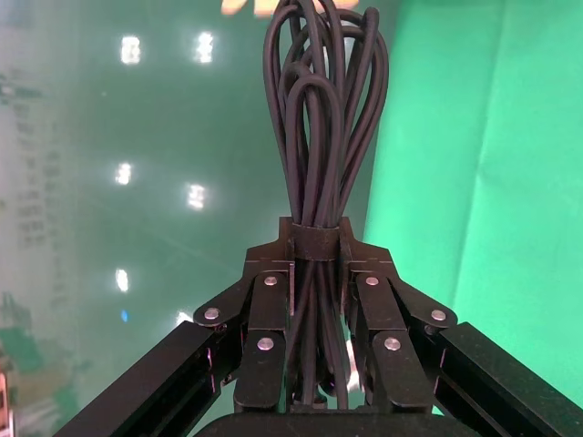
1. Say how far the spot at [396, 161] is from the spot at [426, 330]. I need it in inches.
13.2 inches.
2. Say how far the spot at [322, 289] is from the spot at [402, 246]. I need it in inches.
11.6 inches.
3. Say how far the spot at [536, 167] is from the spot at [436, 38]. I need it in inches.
6.1 inches.
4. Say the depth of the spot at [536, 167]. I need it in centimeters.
34.3 centimeters.
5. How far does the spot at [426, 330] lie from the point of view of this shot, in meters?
0.107 meters.
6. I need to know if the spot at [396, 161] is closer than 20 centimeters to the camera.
No.
